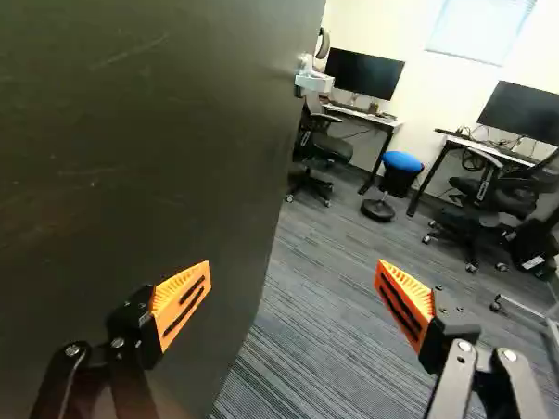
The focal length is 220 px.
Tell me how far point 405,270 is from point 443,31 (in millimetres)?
2255

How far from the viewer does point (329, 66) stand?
2.473 m

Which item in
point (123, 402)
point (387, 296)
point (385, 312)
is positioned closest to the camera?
point (123, 402)

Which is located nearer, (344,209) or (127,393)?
(127,393)

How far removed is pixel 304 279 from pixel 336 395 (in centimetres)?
56.4

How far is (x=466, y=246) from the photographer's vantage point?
72.59 inches

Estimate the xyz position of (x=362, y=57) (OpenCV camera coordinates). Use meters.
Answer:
(0.850, -1.554, 2.249)

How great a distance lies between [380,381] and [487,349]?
0.706 meters

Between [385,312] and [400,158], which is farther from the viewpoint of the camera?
[400,158]

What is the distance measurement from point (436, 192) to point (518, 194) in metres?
1.082

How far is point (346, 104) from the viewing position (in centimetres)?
266.7

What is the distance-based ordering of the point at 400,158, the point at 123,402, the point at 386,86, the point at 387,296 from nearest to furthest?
the point at 123,402 → the point at 387,296 → the point at 400,158 → the point at 386,86

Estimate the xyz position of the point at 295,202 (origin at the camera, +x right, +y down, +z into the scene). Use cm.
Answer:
(14.5, -6.6, 202.9)

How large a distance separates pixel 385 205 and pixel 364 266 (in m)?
0.902

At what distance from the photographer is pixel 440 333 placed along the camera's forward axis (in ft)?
0.338

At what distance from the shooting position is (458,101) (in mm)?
2113

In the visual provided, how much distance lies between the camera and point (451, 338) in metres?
0.102

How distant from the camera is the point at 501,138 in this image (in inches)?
77.41

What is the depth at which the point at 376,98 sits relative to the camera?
2.502 m

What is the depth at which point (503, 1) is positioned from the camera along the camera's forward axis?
1731 mm

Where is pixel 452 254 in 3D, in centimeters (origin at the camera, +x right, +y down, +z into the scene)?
(144.2, 37.3, 176.0)

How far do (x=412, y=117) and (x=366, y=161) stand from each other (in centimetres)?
68.6

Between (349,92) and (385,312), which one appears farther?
(349,92)
